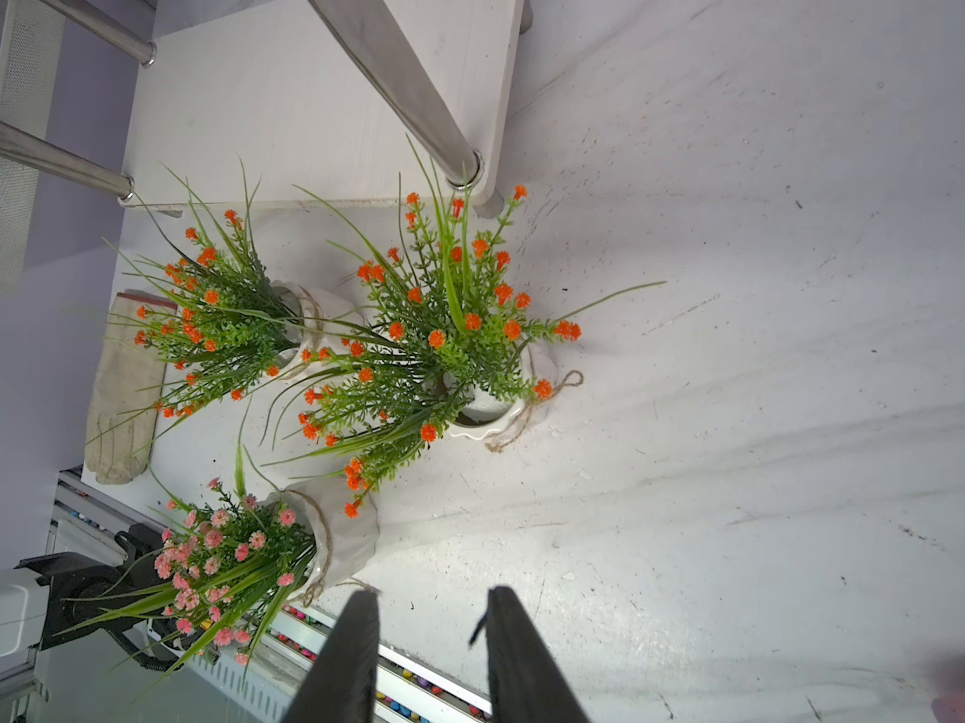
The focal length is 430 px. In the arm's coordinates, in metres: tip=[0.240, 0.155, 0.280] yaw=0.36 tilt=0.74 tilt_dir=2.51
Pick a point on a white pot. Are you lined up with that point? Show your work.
White pot: at (500, 417)
Going straight down, the gripper lands at: (584, 486)
Error right in the picture ≈ -0.040 m
Error up in the picture ≈ 0.046 m
Picture right, in the arm's axes = (cos(yaw), sin(yaw)) = (cos(0.36), sin(0.36)) = (0.936, 0.352)
Picture up, in the arm's axes = (-sin(yaw), cos(yaw)) = (-0.352, 0.936)
Move = error right * picture right + error up * picture up = -0.040 * (0.936, 0.352) + 0.046 * (-0.352, 0.936) = (-0.054, 0.029) m
Target = tip + move = (0.240, 0.155) + (-0.054, 0.029) = (0.186, 0.184) m
Distance to move = sqrt((-0.054)^2 + 0.029^2) = 0.061 m
Lined up (within 0.02 m)? 0.061 >= 0.02, so no
